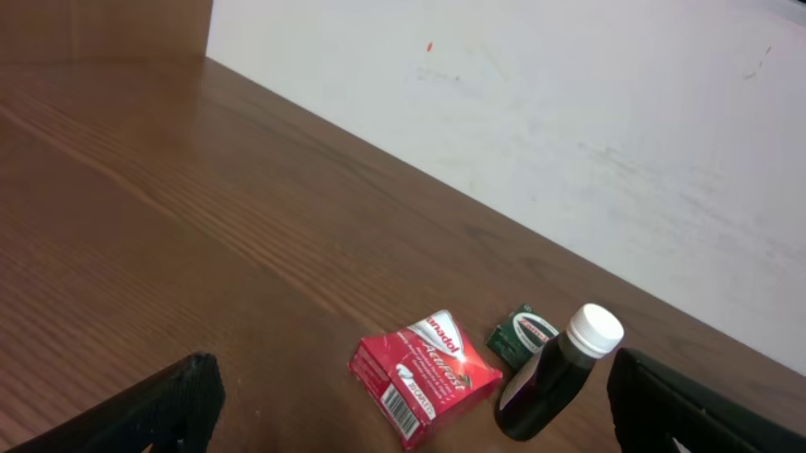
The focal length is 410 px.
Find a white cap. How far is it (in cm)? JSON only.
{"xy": [595, 329], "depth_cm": 25.7}
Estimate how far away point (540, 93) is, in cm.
54.1
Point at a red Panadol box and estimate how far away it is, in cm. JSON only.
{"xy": [426, 376], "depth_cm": 26.7}
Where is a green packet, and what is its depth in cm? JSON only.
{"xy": [519, 337], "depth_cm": 35.6}
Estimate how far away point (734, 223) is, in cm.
51.7
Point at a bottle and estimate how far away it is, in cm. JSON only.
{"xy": [547, 383], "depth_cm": 27.4}
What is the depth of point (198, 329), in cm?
27.5
